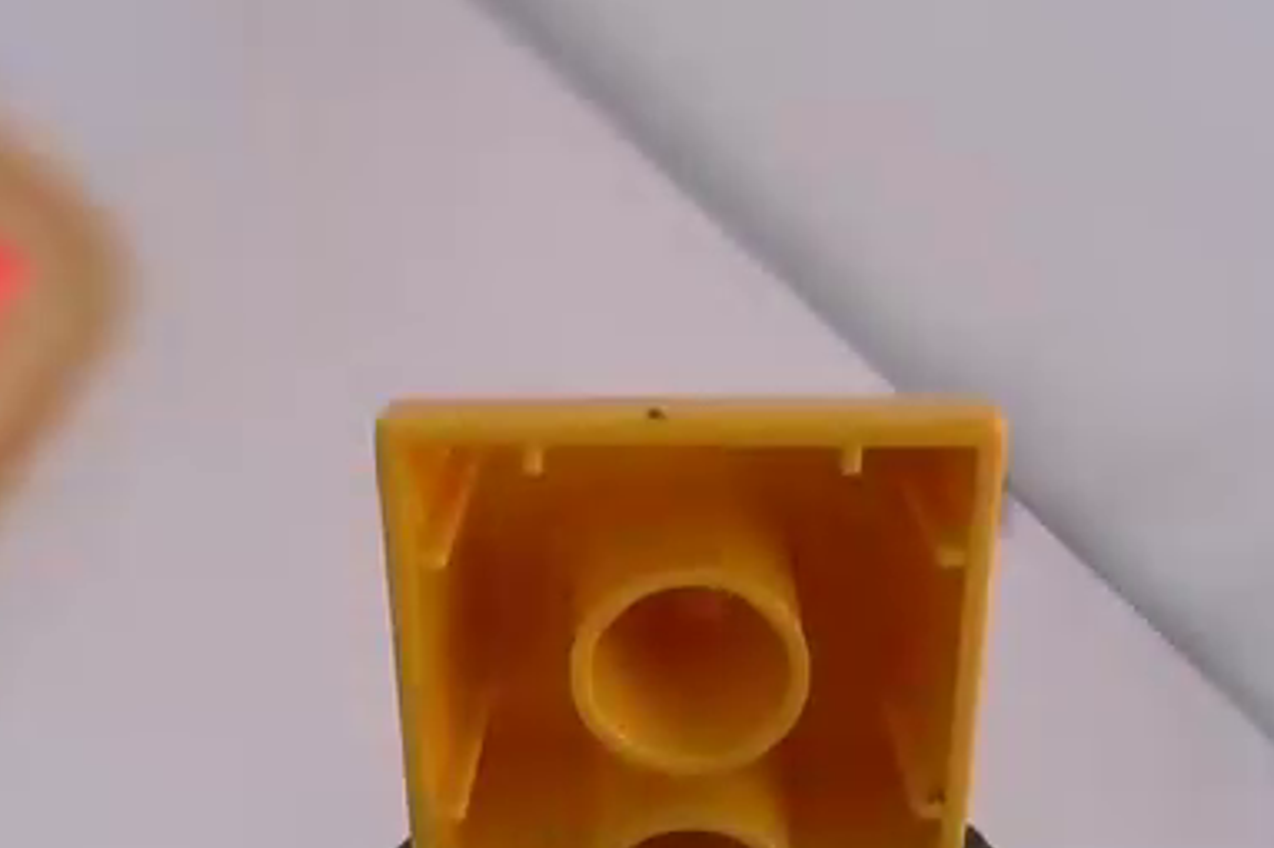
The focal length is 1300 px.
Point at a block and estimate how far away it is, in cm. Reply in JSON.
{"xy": [693, 620], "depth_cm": 8.1}
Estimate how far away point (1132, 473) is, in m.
0.659
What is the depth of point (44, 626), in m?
0.311
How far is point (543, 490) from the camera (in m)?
0.076
